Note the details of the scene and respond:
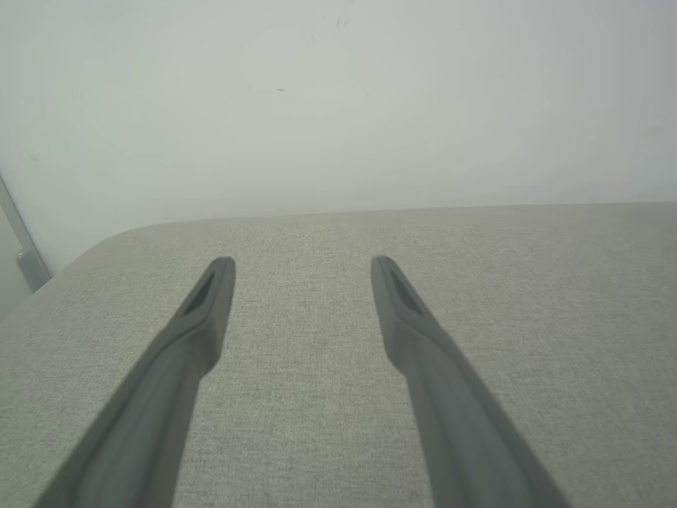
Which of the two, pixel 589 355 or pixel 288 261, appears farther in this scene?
pixel 288 261

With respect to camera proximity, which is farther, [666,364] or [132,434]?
[666,364]

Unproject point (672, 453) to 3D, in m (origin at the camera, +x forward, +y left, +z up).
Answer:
(0.203, -0.195, -0.116)

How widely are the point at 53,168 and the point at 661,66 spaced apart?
3.696 feet

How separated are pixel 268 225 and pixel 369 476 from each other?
0.346 metres

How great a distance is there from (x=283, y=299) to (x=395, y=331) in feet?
0.817

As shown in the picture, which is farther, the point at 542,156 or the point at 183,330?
the point at 542,156

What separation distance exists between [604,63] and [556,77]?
2.98 inches

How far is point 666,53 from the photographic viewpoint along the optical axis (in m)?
0.544

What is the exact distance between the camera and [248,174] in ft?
2.158

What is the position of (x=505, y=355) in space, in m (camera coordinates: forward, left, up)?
(0.260, -0.122, -0.074)

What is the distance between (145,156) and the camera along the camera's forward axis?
644mm

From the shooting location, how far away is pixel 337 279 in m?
0.348

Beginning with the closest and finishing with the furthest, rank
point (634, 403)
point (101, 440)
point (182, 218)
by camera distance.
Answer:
1. point (101, 440)
2. point (634, 403)
3. point (182, 218)

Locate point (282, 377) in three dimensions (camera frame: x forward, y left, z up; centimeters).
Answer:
(25.0, 4.1, -9.0)

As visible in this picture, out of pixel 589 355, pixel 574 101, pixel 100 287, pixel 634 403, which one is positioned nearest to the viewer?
pixel 634 403

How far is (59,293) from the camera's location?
0.371 metres

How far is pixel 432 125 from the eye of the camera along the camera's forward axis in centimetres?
60.8

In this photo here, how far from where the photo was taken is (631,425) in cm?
21.6

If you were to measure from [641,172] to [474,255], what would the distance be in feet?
1.702

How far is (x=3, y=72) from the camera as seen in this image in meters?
0.556

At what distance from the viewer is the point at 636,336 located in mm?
270

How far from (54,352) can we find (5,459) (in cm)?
9.9
